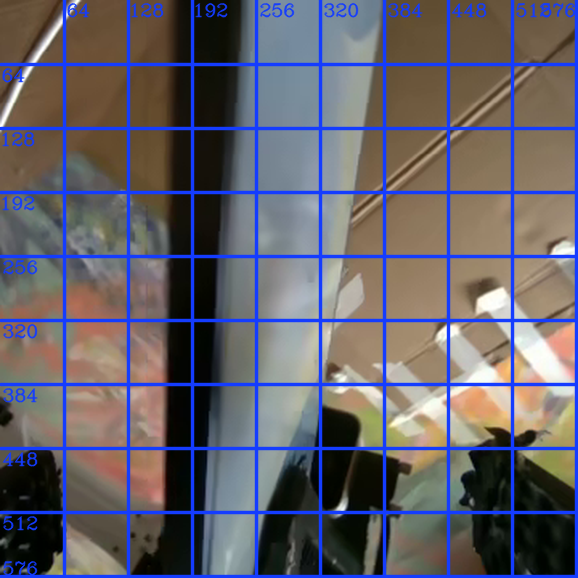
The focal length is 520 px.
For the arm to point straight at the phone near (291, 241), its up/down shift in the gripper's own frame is 1.7 inches up.
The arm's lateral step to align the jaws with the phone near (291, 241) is 0.3 inches right.
